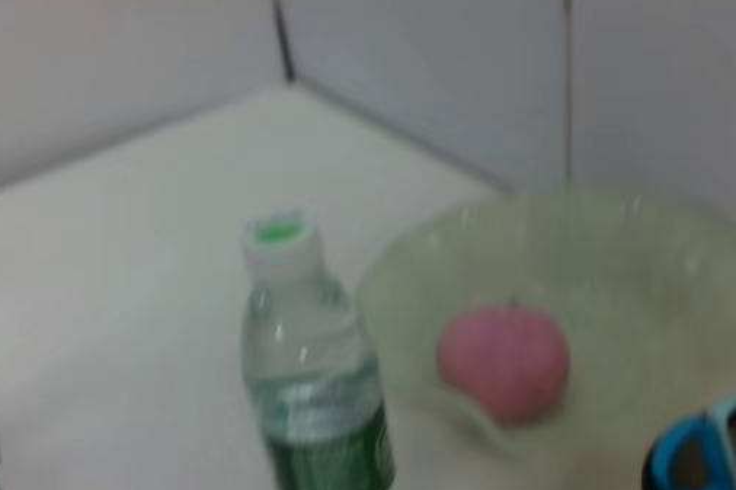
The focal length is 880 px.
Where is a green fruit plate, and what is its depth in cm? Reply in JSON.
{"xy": [649, 266], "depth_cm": 51.5}
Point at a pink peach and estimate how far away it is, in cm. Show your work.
Location: (504, 359)
Endpoints: (457, 317), (562, 398)
Size in the image = √((562 - 457)² + (398 - 317)²) = 133 px
Real size ≈ 6.6 cm
Distance from the camera = focal length · real size / size in the image = 880 · 6.6 / 133 = 43.7 cm
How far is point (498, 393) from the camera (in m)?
0.445
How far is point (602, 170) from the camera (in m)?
0.564
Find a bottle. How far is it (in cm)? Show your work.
Location: (317, 412)
Endpoints: (252, 402), (376, 364)
Size in the image = √((376 - 252)² + (402 - 364)²) = 130 px
Real size ≈ 5.6 cm
Distance from the camera = focal length · real size / size in the image = 880 · 5.6 / 130 = 37.9 cm
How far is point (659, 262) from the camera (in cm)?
50.9
